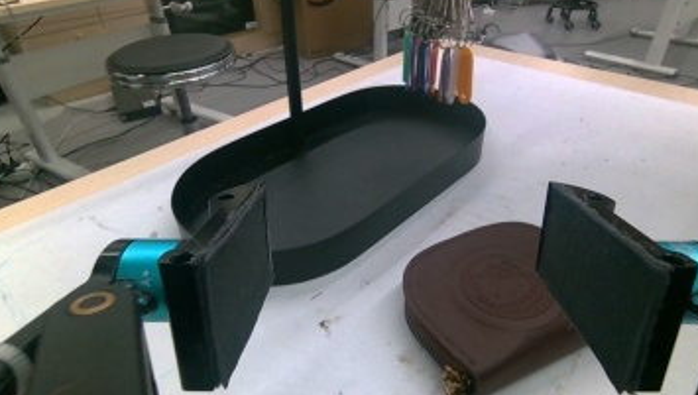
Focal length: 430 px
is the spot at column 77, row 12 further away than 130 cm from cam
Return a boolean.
True
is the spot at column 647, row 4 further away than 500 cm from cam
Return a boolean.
False
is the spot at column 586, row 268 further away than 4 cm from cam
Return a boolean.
True
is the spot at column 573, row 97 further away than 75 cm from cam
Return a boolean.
False
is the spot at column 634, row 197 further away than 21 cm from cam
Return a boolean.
True
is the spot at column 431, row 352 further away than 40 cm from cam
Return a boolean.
False
